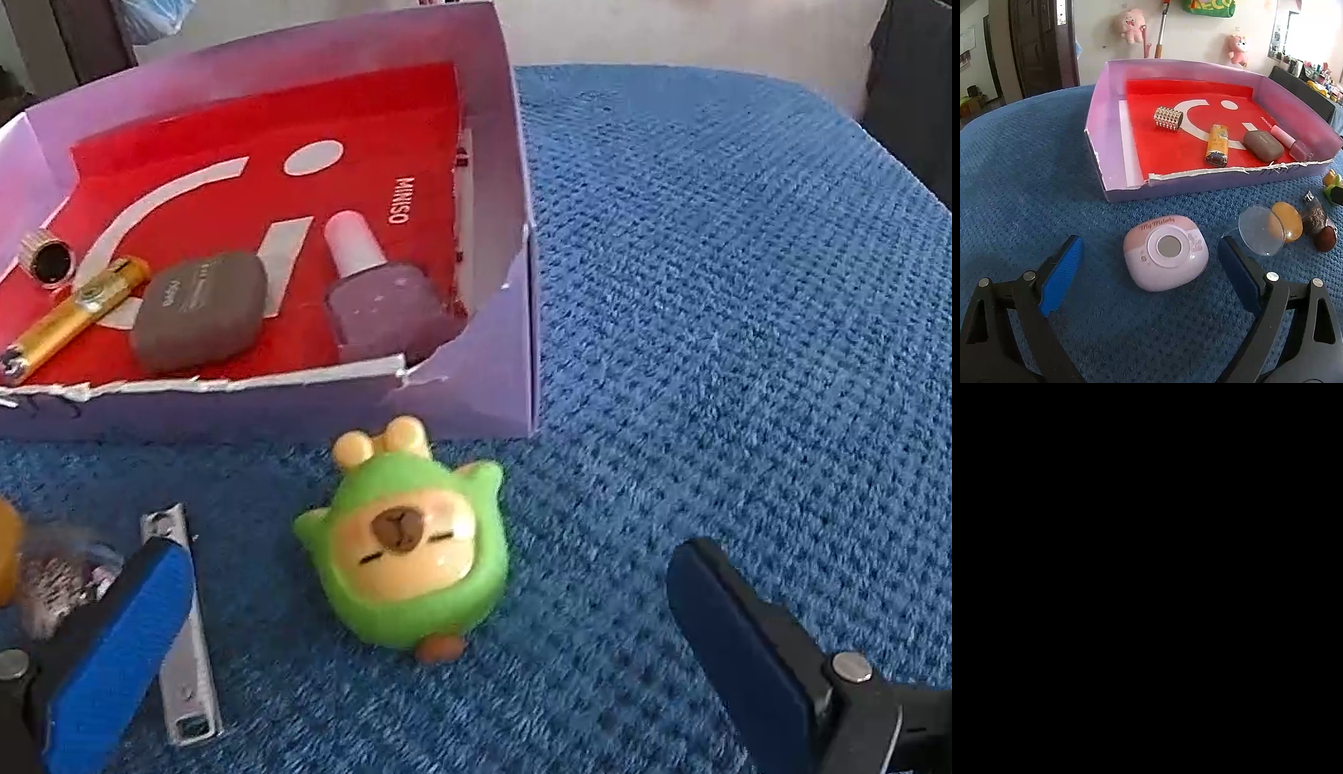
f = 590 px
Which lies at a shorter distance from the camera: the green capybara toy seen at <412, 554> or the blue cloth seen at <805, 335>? I'd say the green capybara toy.
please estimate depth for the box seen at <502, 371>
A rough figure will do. It's roughly 137 mm from the lens.
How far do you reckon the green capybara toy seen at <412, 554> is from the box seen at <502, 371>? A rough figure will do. It's about 50 mm.
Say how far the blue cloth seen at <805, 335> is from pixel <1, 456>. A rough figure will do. Close to 294 mm.
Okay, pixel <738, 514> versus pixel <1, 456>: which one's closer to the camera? Going with pixel <738, 514>.
